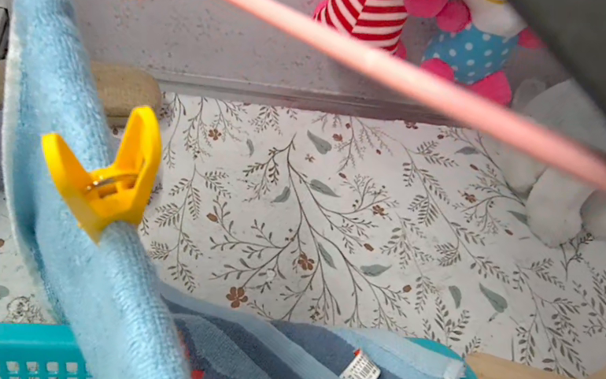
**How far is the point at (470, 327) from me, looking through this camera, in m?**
0.493 m

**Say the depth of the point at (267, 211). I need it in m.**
0.510 m

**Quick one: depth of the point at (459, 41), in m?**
0.619 m

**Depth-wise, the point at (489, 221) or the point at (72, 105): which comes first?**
the point at (72, 105)

